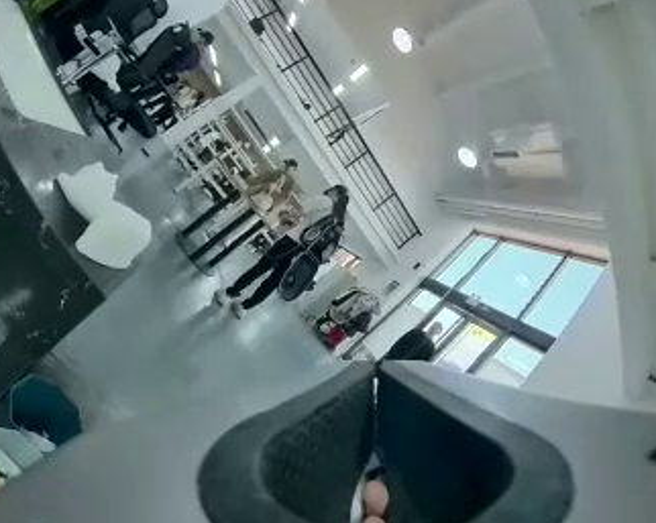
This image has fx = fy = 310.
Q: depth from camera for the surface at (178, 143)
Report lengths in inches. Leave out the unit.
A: 222.5
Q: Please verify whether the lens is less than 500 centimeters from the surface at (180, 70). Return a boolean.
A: true
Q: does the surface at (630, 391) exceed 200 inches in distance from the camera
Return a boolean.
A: false
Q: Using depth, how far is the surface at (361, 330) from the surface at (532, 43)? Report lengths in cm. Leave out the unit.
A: 669.4
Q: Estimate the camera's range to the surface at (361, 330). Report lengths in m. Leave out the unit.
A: 6.851
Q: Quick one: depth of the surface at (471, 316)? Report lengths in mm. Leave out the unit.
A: 5520
